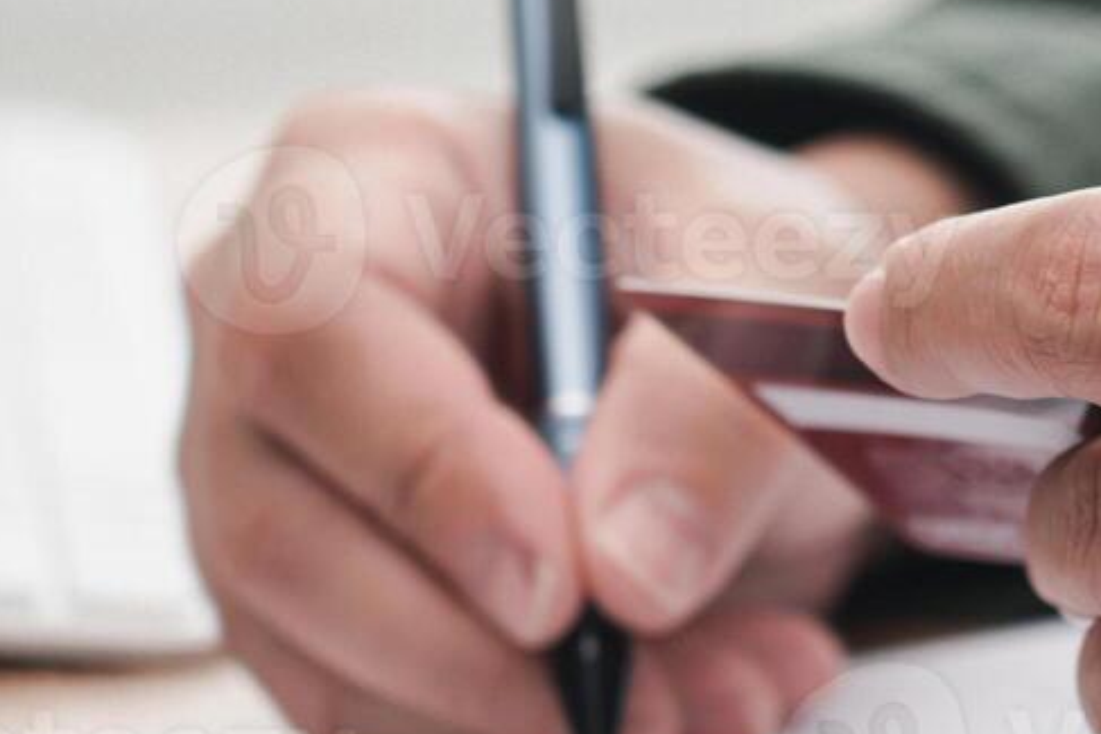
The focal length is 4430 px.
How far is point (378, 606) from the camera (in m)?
0.617
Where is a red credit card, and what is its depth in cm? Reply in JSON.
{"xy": [876, 425], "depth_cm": 54.9}
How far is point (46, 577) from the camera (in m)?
0.679
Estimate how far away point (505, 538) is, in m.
0.613
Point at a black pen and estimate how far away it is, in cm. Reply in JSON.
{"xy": [555, 236], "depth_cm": 65.2}
